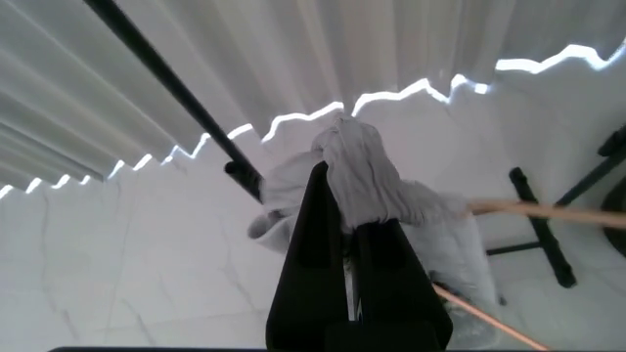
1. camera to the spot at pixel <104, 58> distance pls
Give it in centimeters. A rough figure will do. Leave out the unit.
112
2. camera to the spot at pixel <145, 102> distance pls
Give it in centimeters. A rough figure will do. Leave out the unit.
132
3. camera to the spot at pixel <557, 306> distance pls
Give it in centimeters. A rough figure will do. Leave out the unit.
94
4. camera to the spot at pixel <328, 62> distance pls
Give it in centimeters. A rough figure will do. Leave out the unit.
120
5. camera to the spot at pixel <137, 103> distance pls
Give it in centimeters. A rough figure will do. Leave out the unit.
130
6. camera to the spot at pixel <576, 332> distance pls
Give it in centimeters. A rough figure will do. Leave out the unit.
90
